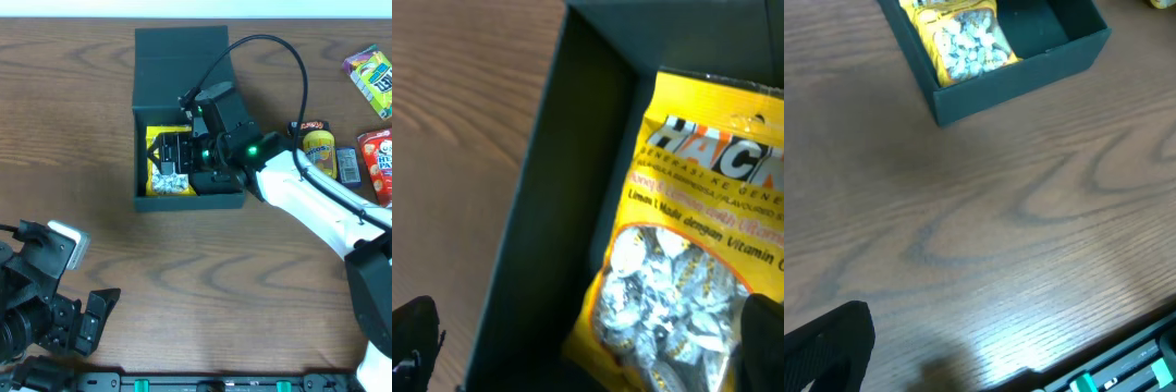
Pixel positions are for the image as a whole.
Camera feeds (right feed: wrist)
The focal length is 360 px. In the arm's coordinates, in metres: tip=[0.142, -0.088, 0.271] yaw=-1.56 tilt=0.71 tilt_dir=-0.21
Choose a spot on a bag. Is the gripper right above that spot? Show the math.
Bag: pixel (957, 39)
Spot straight below the gripper: (978, 291)
Gap right in the image ≈ -0.035 m
Gap up in the image ≈ 0.268 m
Image right, in the arm's axes = (cos(yaw), sin(yaw)) = (cos(-1.56), sin(-1.56)) = (0.011, -1.000)
Image up, in the arm's axes = (-sin(yaw), cos(yaw)) = (1.000, 0.011)
Move = gap right × image right + gap up × image up = -0.035 × (0.011, -1.000) + 0.268 × (1.000, 0.011) = (0.268, 0.038) m
Target = tip + move = (0.142, -0.088) + (0.268, 0.038) = (0.410, -0.050) m
Distance to move = √(0.268² + 0.038²) = 0.271 m
Lined up (within 0.02 m)? 0.271 ≥ 0.02, so no
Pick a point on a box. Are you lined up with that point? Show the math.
Box: pixel (1019, 80)
Spot straight below the gripper: (978, 291)
Gap right in the image ≈ 0.033 m
Gap up in the image ≈ 0.222 m
Image right, in the arm's axes = (cos(yaw), sin(yaw)) = (cos(-1.56), sin(-1.56)) = (0.011, -1.000)
Image up, in the arm's axes = (-sin(yaw), cos(yaw)) = (1.000, 0.011)
Move = gap right × image right + gap up × image up = 0.033 × (0.011, -1.000) + 0.222 × (1.000, 0.011) = (0.222, -0.031) m
Target = tip + move = (0.142, -0.088) + (0.222, -0.031) = (0.364, -0.119) m
Distance to move = √(0.222² + (-0.031)²) = 0.224 m
Lined up (within 0.02 m)? 0.224 ≥ 0.02, so no
